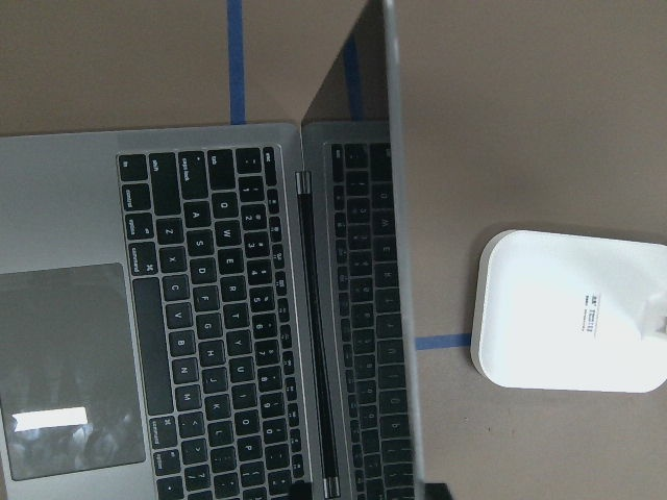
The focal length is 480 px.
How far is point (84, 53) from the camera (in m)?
0.316
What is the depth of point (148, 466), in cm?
33.0
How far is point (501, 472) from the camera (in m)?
0.382
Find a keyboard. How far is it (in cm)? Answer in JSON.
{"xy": [202, 210], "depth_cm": 32.7}
